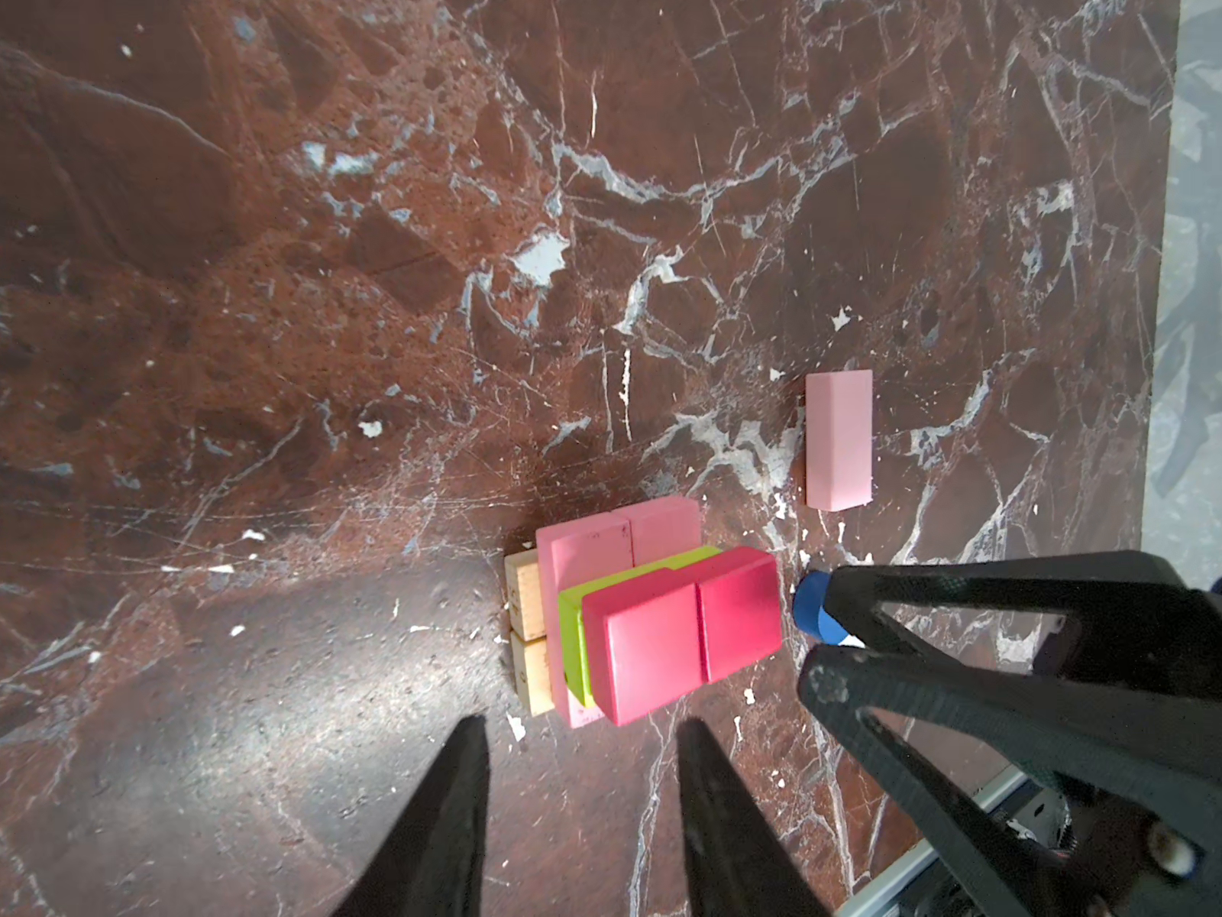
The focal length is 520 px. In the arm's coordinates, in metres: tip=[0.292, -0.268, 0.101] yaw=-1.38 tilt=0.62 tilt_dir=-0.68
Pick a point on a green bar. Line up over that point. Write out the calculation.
Green bar: at (574, 635)
Going straight down, the gripper lands at: (454, 597)
Offset right in the image ≈ 0.025 m
Offset up in the image ≈ -0.003 m
Image right, in the arm's axes = (cos(yaw), sin(yaw)) = (cos(-1.38), sin(-1.38)) = (0.190, -0.982)
Image up, in the arm's axes = (-sin(yaw), cos(yaw)) = (0.982, 0.190)
Move = offset right · image right + offset up · image up = 0.025 · (0.190, -0.982) + (-0.003) · (0.982, 0.190) = (0.002, -0.025) m
New position = tip + move = (0.292, -0.268) + (0.002, -0.025) = (0.294, -0.293) m
Length of the move = √(0.002² + (-0.025)²) = 0.025 m
Lined up before the move (within 0.02 m)? 0.025 ≥ 0.02, so no
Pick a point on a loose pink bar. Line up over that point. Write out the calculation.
Loose pink bar: at (839, 440)
Going straight down, the gripper lands at: (454, 597)
Offset right in the image ≈ 0.173 m
Offset up in the image ≈ 0.045 m
Image right, in the arm's axes = (cos(yaw), sin(yaw)) = (cos(-1.38), sin(-1.38)) = (0.190, -0.982)
Image up, in the arm's axes = (-sin(yaw), cos(yaw)) = (0.982, 0.190)
Move = offset right · image right + offset up · image up = 0.173 · (0.190, -0.982) + 0.045 · (0.982, 0.190) = (0.077, -0.161) m
New position = tip + move = (0.292, -0.268) + (0.077, -0.161) = (0.369, -0.429) m
Length of the move = √(0.077² + (-0.161)²) = 0.178 m
Lined up before the move (within 0.02 m)? 0.178 ≥ 0.02, so no
